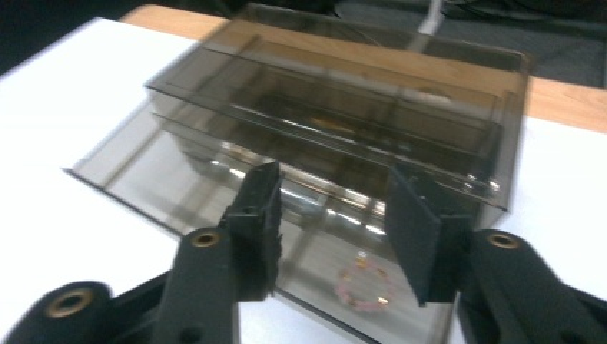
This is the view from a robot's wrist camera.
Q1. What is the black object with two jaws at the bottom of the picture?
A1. It is the gripper, with its two black fingers held apart.

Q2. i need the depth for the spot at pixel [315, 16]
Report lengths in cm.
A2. 25.6 cm.

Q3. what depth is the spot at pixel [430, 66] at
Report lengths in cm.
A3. 24.0 cm.

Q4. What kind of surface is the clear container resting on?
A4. It is resting on a plain white surface with a wood-coloured strip behind it.

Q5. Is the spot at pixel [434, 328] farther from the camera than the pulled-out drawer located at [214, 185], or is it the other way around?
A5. The pulled-out drawer located at [214, 185].

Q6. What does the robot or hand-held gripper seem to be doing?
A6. Reaching toward a clear drawer organizer

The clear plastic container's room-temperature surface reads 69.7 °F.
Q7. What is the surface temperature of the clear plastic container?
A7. The surface temperature of the clear plastic container is 69.7 °F.

